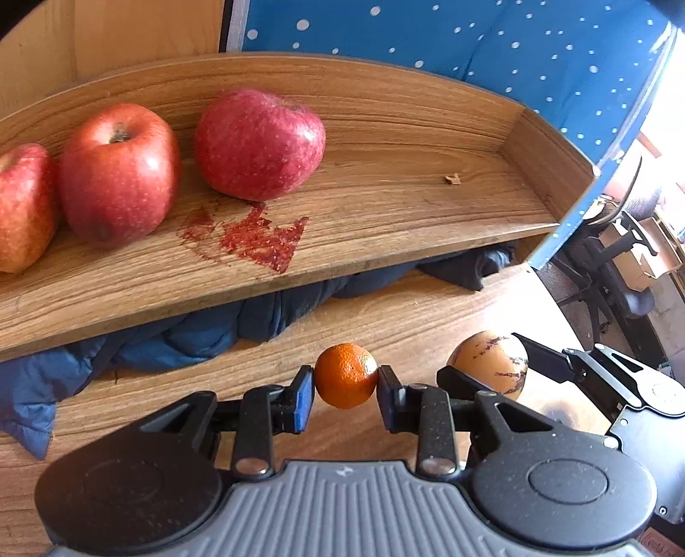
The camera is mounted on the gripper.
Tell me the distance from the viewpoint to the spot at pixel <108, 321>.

0.115 metres.

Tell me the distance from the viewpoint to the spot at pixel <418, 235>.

0.189 metres.

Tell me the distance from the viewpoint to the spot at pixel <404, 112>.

0.211 metres.

